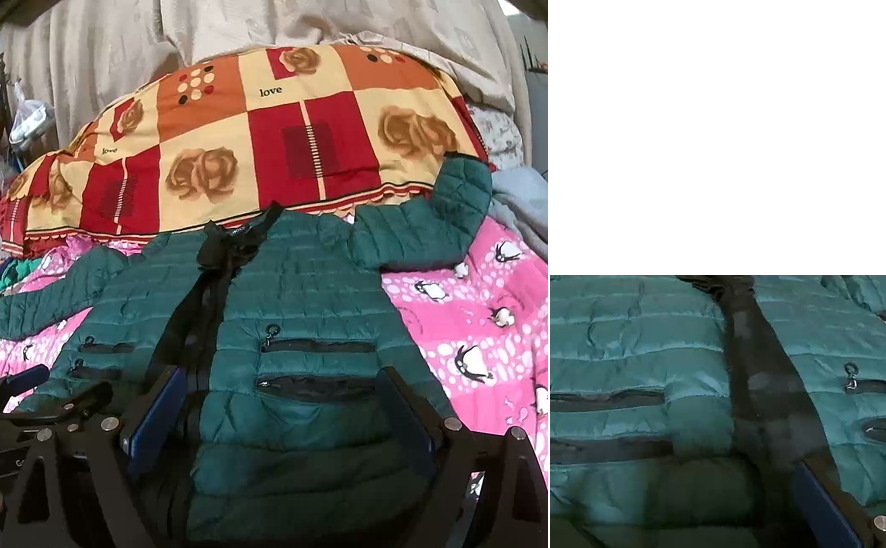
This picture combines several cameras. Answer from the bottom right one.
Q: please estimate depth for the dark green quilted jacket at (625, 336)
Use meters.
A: Roughly 0.241 meters from the viewpoint.
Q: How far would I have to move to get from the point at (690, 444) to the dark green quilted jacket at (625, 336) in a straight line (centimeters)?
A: It's about 12.3 centimeters.
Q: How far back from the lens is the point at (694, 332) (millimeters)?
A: Roughly 248 millimeters from the viewpoint.
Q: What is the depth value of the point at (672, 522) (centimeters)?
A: It's roughly 14.3 centimeters from the lens.
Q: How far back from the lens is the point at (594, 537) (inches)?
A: Roughly 5.1 inches.
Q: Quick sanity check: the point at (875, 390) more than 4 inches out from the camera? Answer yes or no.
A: yes
